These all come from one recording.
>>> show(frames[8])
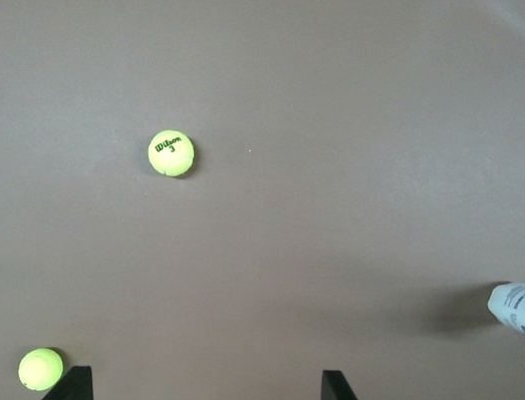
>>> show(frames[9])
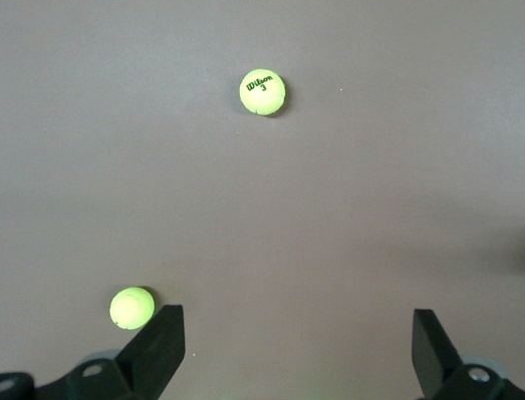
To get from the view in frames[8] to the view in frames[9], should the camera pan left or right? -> left
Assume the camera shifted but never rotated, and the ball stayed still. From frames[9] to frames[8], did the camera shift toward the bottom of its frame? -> no
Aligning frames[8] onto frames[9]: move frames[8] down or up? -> up
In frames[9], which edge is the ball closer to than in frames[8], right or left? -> right
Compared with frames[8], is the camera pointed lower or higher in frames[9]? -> lower
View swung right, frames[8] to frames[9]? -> no
